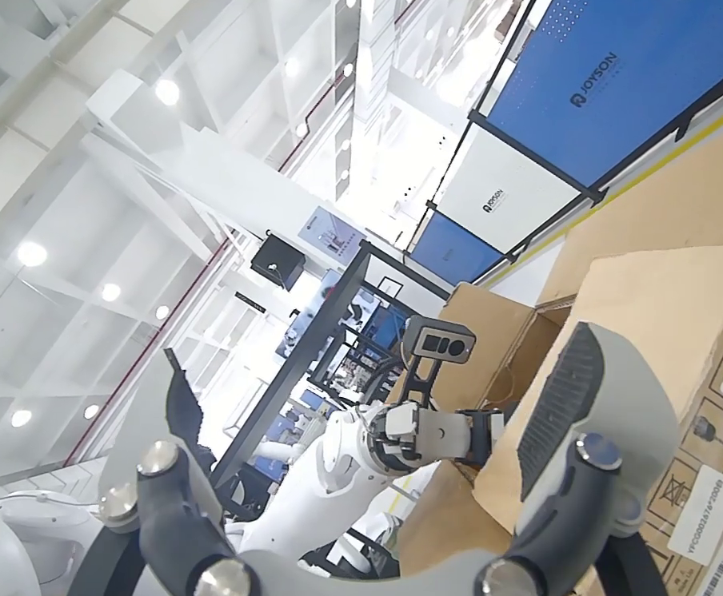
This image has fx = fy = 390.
Which of point <604, 141> and point <247, 328> is the camera farther from? point <247, 328>
Quick one: depth of point <58, 117> in meters? 3.24 m
Now find how far point <367, 188> is from point <342, 241>. I need it in meters. 2.88 m
